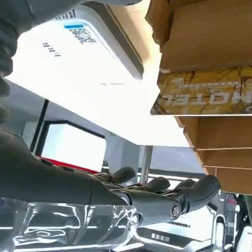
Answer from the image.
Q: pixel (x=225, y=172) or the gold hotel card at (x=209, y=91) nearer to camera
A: gold hotel card at (x=209, y=91)
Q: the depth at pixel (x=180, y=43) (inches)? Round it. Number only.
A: 6
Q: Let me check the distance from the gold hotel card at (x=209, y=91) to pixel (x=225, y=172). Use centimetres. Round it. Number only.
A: 14
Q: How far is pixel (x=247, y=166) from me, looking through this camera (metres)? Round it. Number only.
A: 0.19
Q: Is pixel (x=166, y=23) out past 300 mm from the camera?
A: No.
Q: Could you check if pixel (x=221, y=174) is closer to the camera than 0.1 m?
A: No.
